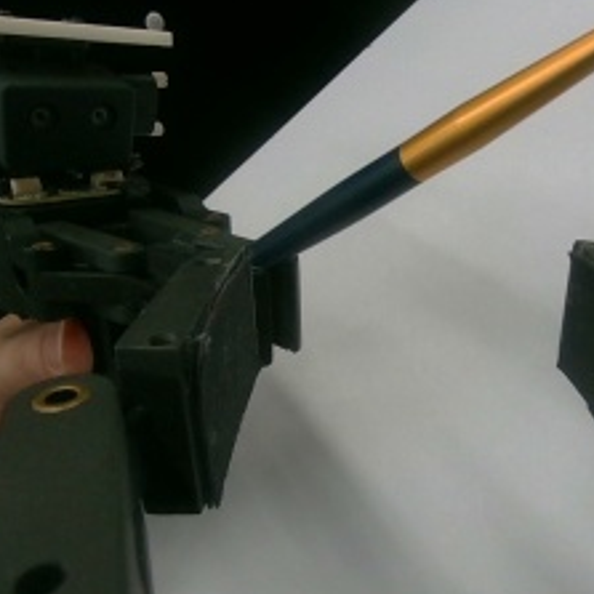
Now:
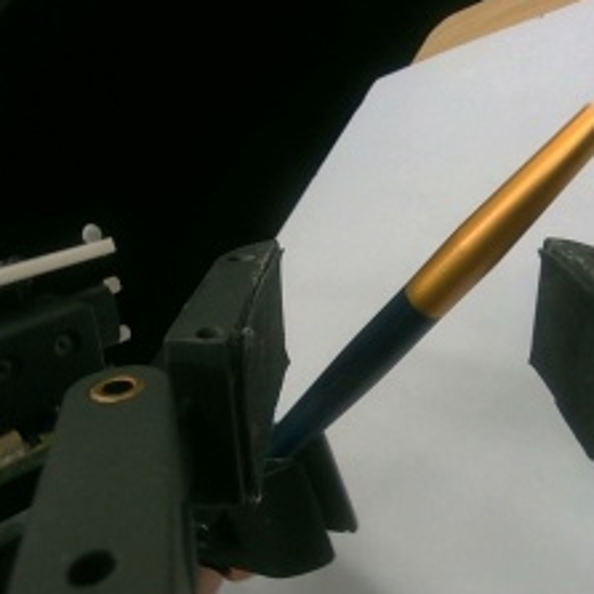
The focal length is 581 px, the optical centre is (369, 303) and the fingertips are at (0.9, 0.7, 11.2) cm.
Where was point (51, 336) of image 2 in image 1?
[92, 104]
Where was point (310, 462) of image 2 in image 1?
[276, 276]
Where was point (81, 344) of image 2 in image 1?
[115, 122]
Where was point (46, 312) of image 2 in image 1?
[93, 80]
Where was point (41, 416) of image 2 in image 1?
[61, 173]
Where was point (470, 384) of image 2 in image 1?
[454, 281]
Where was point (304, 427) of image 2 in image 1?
[280, 247]
